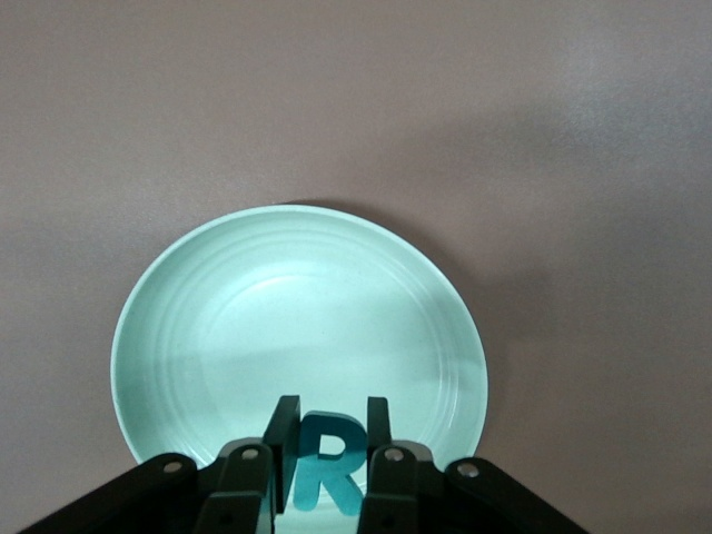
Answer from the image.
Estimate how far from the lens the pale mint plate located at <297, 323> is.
24.1 cm.
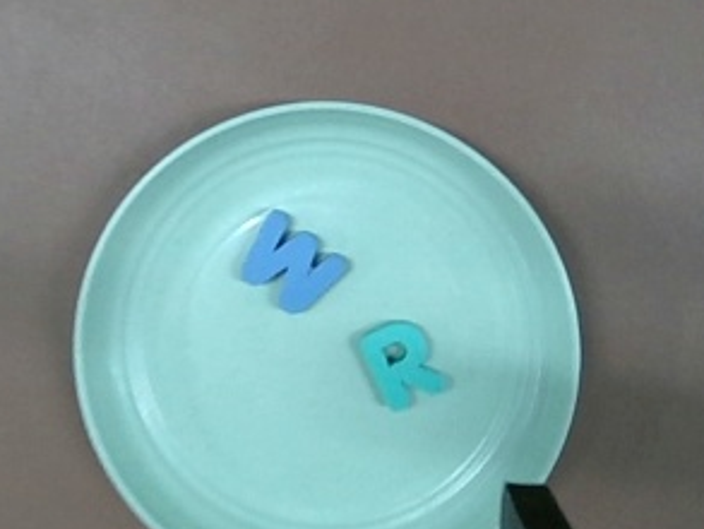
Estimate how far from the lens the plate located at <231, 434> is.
39.8 cm.
